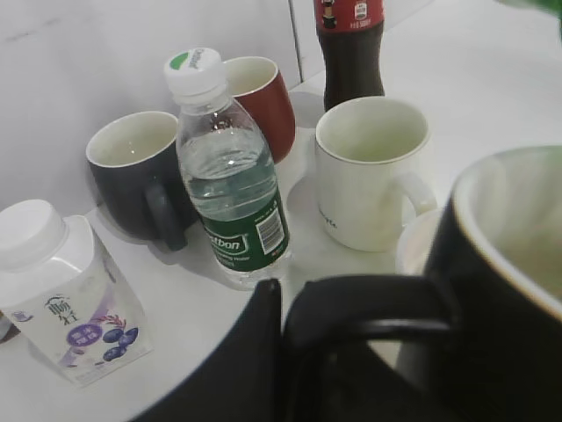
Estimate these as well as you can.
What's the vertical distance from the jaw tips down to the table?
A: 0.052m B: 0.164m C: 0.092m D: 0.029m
B: 0.164m
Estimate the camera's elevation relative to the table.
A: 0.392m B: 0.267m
B: 0.267m
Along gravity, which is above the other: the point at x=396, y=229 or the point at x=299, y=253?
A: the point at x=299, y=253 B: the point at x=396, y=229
B: the point at x=396, y=229
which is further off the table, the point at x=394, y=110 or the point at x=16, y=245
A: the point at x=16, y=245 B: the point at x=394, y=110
A: the point at x=16, y=245
